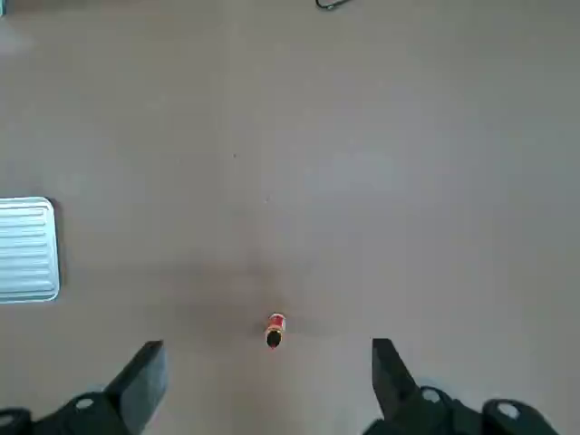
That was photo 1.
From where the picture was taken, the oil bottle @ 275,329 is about 58.5 cm away.
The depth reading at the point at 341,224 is 65.8 cm.
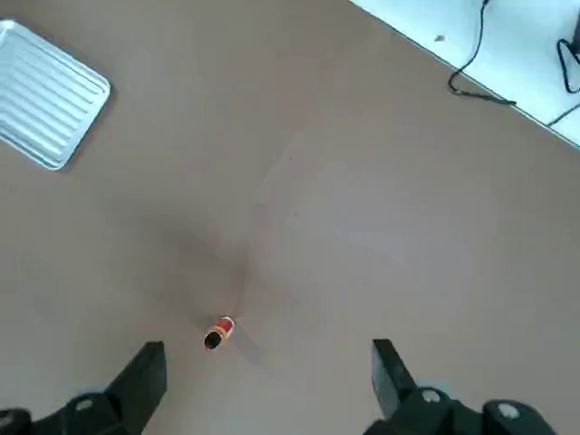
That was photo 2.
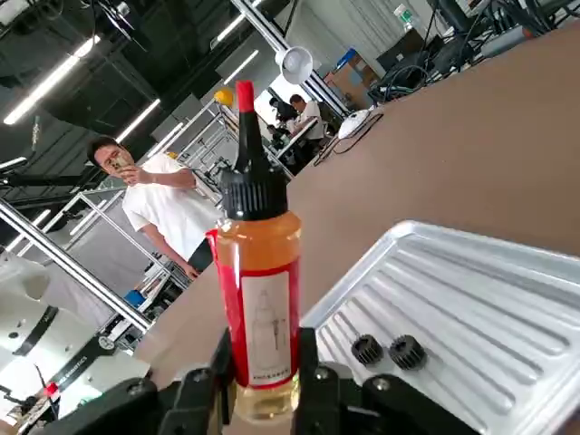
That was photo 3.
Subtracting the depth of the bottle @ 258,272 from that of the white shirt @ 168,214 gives 191.5 cm.
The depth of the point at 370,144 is 85.0 cm.
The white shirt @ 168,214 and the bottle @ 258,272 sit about 204.0 cm from each other.
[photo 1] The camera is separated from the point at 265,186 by 65.9 cm.
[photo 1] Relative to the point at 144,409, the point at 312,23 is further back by 52.4 cm.
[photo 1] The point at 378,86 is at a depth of 64.7 cm.
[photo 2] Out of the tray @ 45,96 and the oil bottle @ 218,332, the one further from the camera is the tray.
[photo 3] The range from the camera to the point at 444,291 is 27.0 cm.
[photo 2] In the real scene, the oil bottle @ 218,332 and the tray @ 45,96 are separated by 54.9 cm, point to point.
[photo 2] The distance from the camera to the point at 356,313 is 62.1 cm.
